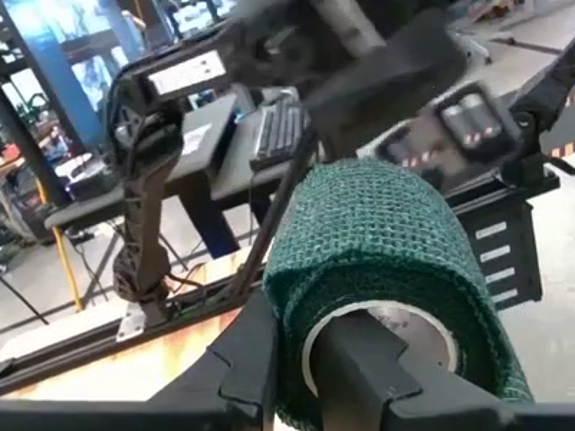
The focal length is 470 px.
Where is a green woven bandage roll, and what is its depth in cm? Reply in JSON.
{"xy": [371, 243], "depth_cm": 8.9}
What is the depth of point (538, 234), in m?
1.836
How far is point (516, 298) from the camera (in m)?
0.741
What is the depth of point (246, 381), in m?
0.063
